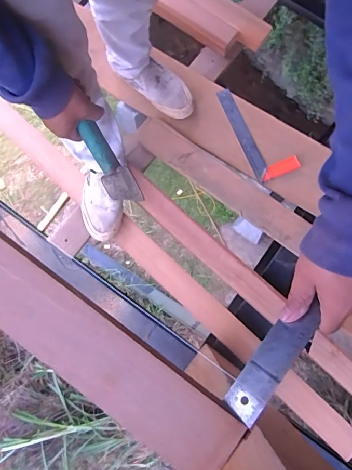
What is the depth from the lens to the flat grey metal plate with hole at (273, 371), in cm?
37.4
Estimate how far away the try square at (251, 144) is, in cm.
106.6
